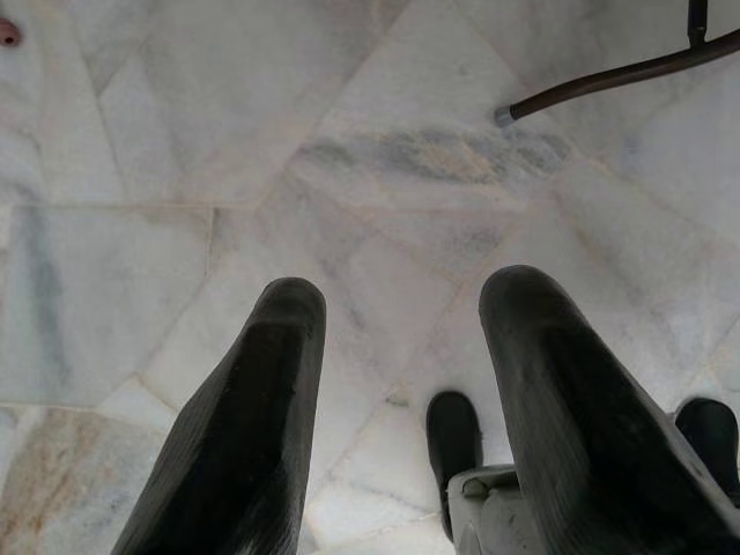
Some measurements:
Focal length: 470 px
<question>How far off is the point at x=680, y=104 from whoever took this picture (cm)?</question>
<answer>65.7</answer>
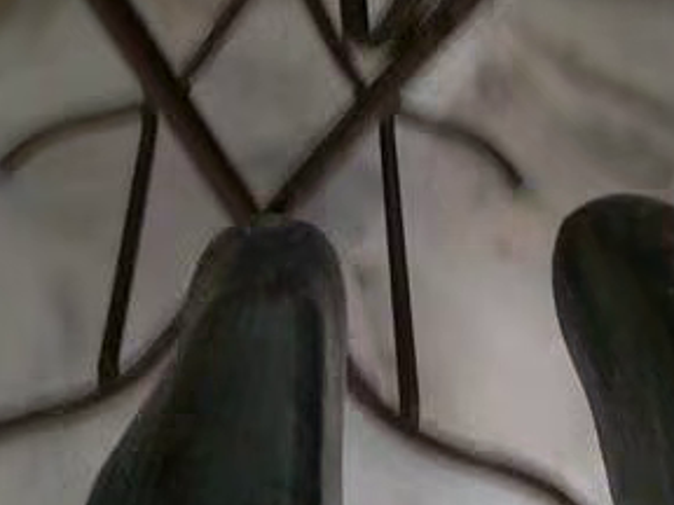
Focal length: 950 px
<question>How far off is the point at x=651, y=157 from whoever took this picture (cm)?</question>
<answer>123.6</answer>
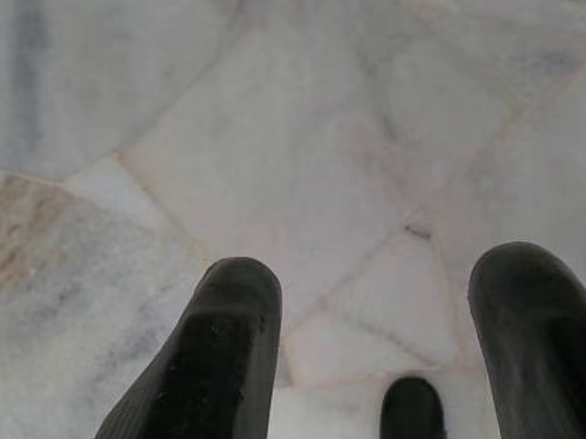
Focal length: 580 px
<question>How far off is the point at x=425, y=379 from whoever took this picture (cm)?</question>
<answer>62.8</answer>
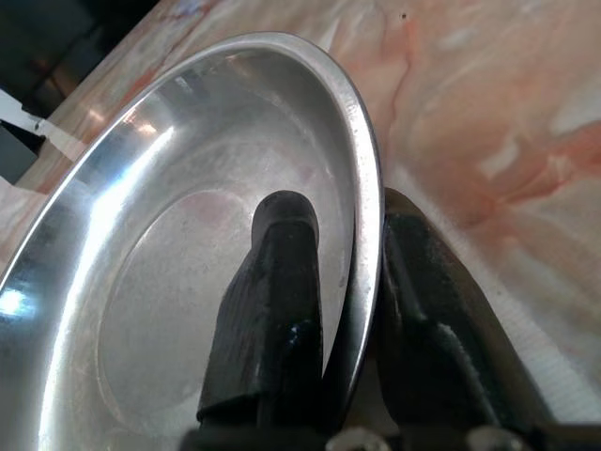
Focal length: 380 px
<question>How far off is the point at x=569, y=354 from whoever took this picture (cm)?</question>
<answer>8.1</answer>
